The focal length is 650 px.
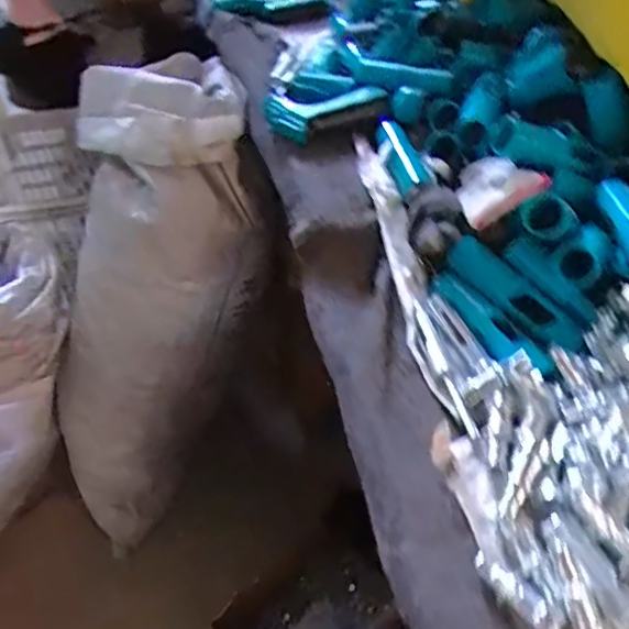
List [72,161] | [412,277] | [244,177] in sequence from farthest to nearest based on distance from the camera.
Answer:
[72,161] → [244,177] → [412,277]

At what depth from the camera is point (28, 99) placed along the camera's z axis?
1.368 metres

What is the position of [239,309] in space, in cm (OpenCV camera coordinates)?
(-9.9, -0.6, 84.7)

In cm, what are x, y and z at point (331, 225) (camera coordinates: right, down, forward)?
(1.5, -8.0, 58.1)

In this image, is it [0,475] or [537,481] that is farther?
[0,475]

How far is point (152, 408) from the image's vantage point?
35.41 inches

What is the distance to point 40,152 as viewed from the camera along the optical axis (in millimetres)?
1524

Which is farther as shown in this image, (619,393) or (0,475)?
(0,475)

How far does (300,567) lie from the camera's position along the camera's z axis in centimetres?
95.4

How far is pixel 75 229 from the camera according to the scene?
119.6cm

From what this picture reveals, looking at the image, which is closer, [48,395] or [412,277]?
[412,277]

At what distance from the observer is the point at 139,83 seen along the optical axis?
2.560ft

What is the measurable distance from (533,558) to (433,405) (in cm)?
13.4

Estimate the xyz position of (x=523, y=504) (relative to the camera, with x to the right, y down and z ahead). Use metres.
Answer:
(0.126, 0.115, 0.391)

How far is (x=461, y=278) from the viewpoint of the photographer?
0.507 metres

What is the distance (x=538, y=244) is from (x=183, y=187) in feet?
1.349

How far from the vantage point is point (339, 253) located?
586mm

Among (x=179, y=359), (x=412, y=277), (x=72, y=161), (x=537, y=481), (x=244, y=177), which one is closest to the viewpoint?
(x=537, y=481)

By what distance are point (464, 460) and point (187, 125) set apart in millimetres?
503

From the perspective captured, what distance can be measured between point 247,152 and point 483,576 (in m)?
0.552

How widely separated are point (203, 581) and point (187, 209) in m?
0.569

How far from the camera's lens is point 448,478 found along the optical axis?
41.8 centimetres

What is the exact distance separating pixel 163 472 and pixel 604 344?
708 mm
